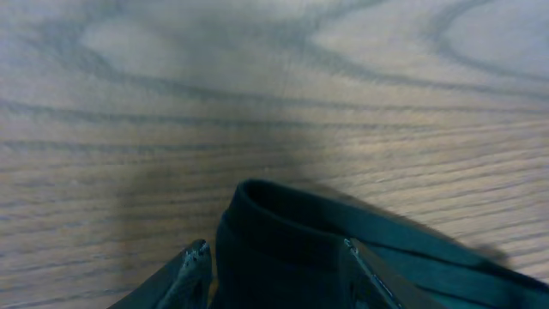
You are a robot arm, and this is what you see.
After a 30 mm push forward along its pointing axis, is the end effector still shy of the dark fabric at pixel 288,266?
no
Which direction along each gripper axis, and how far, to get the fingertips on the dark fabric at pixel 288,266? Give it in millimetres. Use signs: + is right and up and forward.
[6, -23, 15]
